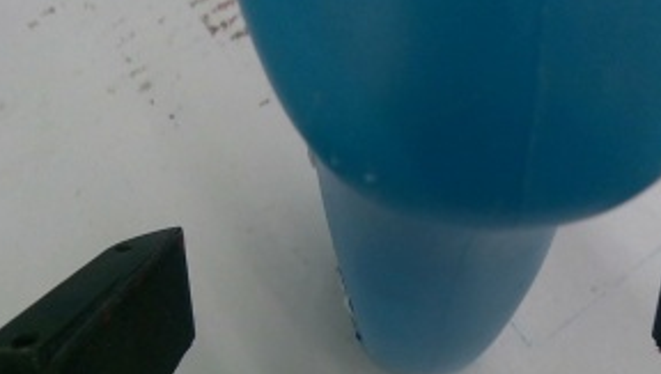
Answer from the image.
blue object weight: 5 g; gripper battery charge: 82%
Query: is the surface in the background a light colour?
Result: yes, it's a whitish surface with some marks on it.
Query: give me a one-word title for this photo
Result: closeup
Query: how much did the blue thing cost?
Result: can't tell from the photo
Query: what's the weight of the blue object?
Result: 5 g
Query: What distance separates the bottle @ column 464, row 150 from the camera? Use a full sentence.
Result: The camera is separated from the bottle @ column 464, row 150 by 1.5 inches.
